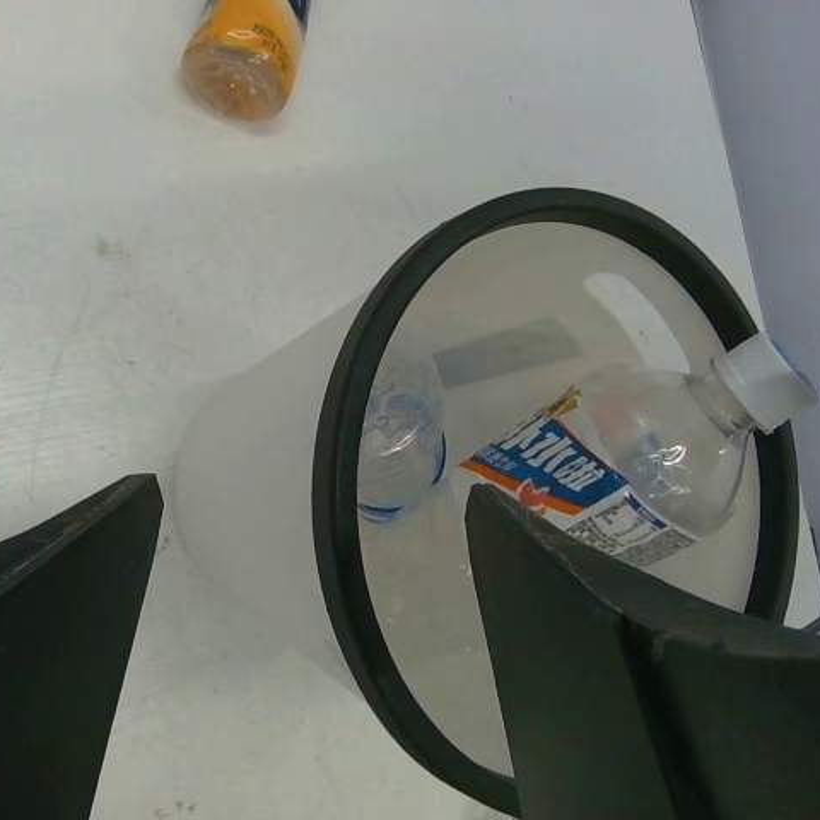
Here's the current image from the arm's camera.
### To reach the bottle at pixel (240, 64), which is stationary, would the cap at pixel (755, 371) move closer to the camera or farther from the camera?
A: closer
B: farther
B

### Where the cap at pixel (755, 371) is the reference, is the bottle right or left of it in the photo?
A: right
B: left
B

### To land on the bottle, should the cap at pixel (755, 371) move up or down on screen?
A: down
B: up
B

